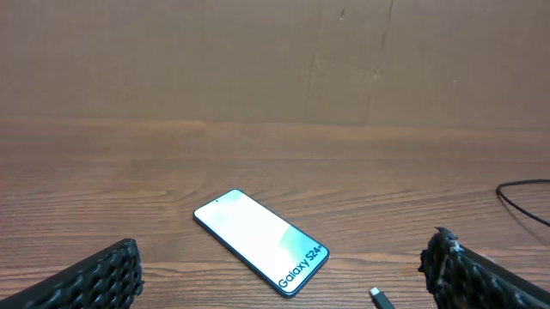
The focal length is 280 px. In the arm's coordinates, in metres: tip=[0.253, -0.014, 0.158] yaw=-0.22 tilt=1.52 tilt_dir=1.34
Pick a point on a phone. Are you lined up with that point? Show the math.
Phone: at (276, 249)
Where the gripper would land if it went straight down: below the picture
Offset right in the picture ≈ 0.017 m
Offset up in the picture ≈ 0.146 m
Picture right, in the arm's axes = (cos(yaw), sin(yaw)) = (cos(-0.22), sin(-0.22)) = (0.976, -0.218)
Picture up, in the arm's axes = (-sin(yaw), cos(yaw)) = (0.218, 0.976)
Move = offset right × picture right + offset up × picture up = 0.017 × (0.976, -0.218) + 0.146 × (0.218, 0.976) = (0.048, 0.139) m
Goal = tip + move = (0.253, -0.014) + (0.048, 0.139) = (0.301, 0.125) m
Length of the move = √(0.048² + 0.139²) = 0.147 m
Lined up (within 0.02 m)? 0.147 ≥ 0.02, so no
